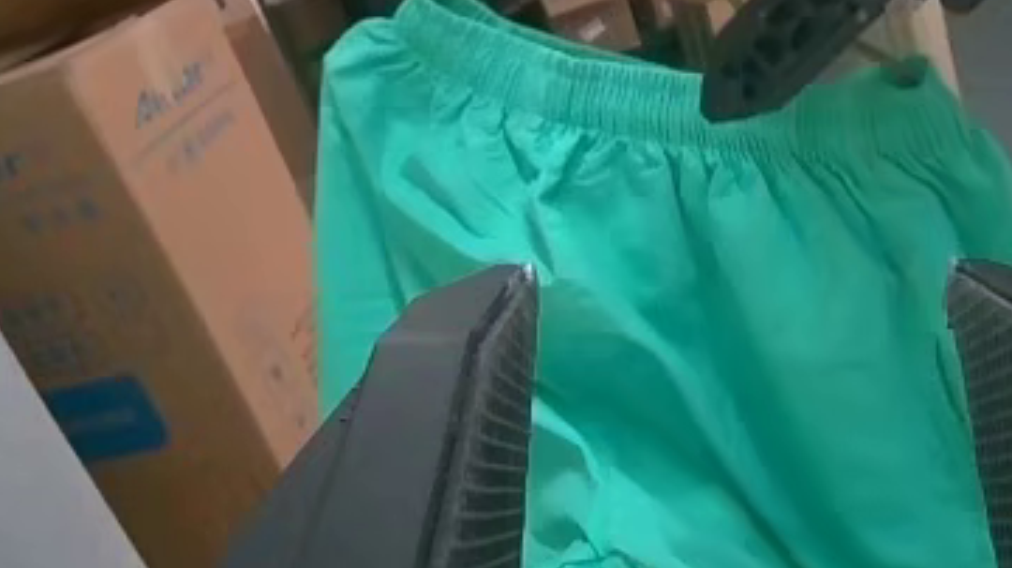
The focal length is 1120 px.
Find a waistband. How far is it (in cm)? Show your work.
Pixel: (884, 111)
Opposite edges: (402, 43), (961, 128)
Size in the image = sqrt((961 - 402)^2 + (128 - 43)^2) = 565 px
Actual size ≈ 20.3 cm
Depth = focal length * actual size / size in the image = 1120 * 20.3 / 565 = 40.2 cm
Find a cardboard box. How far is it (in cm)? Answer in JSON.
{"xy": [96, 167], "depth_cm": 100.4}
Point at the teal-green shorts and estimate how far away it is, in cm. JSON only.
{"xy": [751, 451], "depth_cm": 38.8}
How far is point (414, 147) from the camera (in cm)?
40.5
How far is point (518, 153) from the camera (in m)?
0.399
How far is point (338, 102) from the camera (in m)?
0.408
